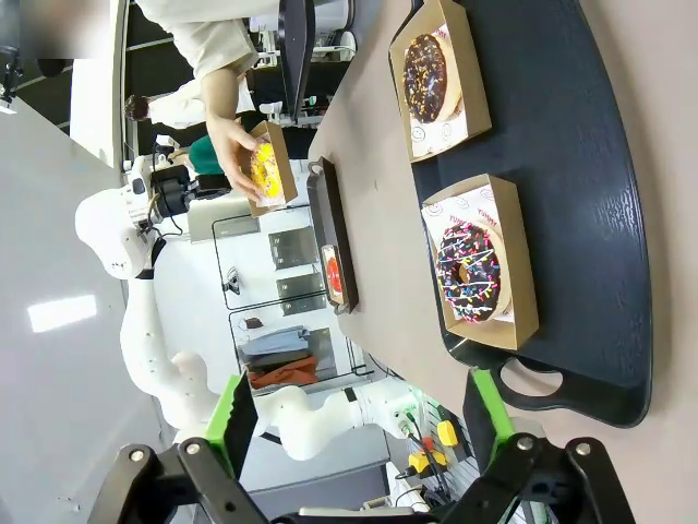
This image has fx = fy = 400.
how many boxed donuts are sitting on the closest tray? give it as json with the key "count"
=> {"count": 2}
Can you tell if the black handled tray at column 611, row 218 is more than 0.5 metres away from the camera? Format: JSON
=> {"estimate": false}
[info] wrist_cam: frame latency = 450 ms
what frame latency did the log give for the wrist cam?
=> the log gave a frame latency of 450 ms.
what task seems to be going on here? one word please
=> serving
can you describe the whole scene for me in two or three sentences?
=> the photo is turned sideways and shows a table with dark trays holding donuts in small cardboard boxes. a person is holding a box with a yellow-topped donut over the farther tray. behind them are a white robot arm and a rack with folded clothes, and a gripper with green and black fingers shows at the edge of the view.
